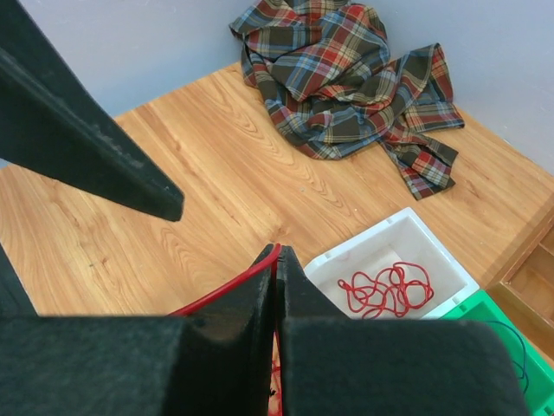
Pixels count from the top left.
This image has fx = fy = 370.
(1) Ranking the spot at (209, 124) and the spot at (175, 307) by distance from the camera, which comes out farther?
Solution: the spot at (209, 124)
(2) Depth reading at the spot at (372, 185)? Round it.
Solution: 22 inches
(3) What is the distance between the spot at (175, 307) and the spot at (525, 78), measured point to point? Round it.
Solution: 23 inches
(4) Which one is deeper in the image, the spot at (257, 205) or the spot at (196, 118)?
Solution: the spot at (196, 118)
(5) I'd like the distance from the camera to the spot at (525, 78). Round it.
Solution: 21 inches
